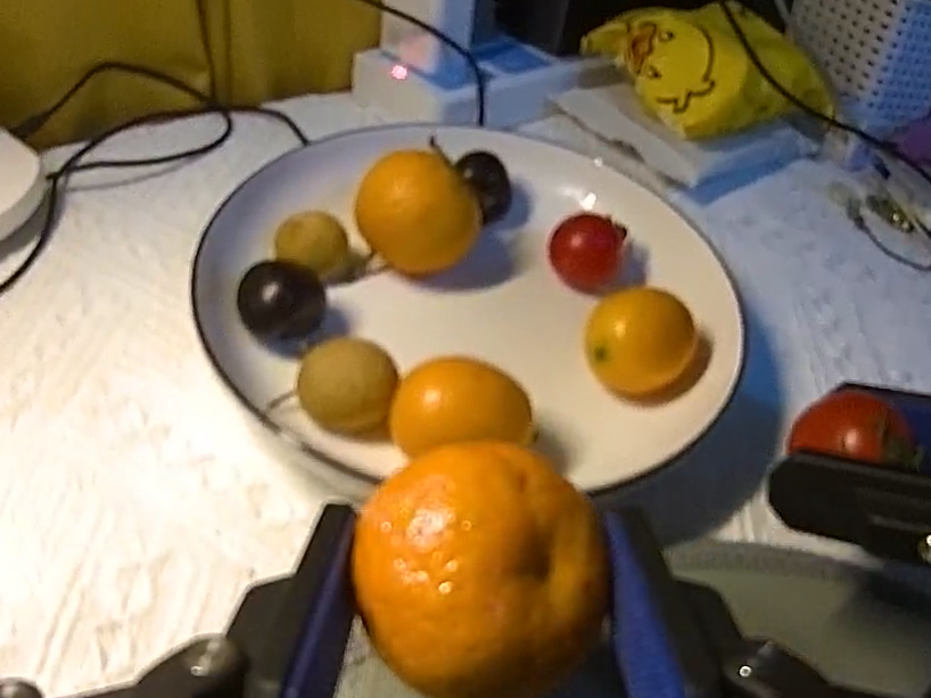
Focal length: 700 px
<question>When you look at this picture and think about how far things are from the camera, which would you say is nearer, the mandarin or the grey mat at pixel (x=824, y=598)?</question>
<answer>mandarin</answer>
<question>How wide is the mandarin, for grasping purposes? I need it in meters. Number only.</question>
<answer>0.040</answer>
